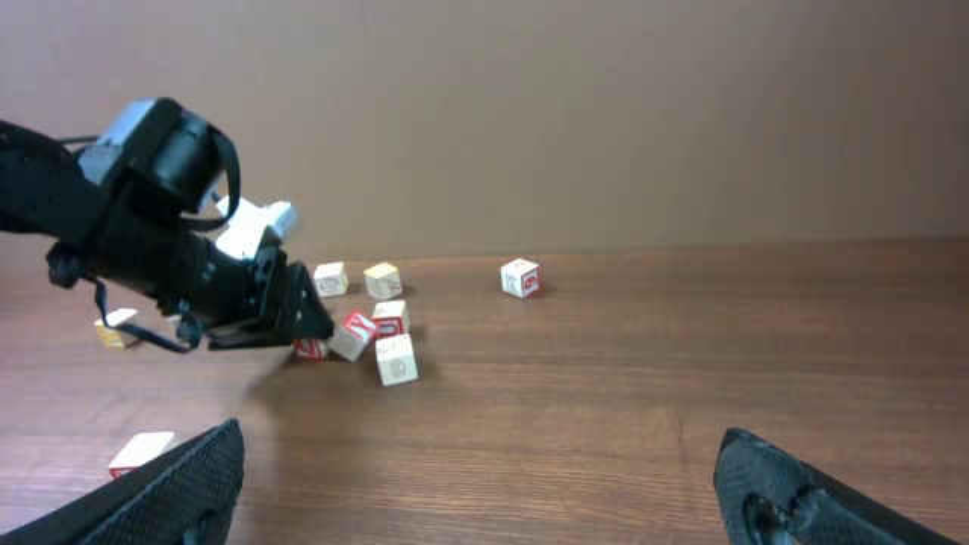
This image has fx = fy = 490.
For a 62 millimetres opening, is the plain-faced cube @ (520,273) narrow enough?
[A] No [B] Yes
[B]
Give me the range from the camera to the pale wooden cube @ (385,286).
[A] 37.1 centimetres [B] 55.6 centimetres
[B]
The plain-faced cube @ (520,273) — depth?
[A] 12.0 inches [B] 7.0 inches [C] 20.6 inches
[C]
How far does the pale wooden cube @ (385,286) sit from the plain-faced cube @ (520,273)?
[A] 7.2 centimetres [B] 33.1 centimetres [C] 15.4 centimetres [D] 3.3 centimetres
[C]
